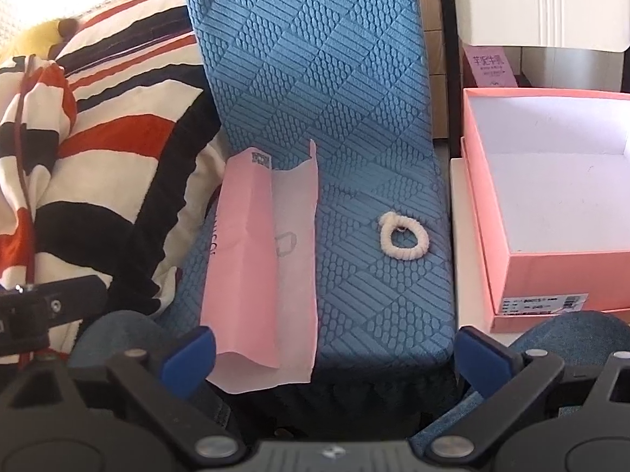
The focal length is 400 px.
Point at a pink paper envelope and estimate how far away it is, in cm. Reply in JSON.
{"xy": [258, 297], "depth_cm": 41.1}
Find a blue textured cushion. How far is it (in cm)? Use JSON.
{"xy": [303, 6], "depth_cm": 49.7}
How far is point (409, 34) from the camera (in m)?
0.504
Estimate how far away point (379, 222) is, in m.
0.527
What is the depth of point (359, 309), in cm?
44.9
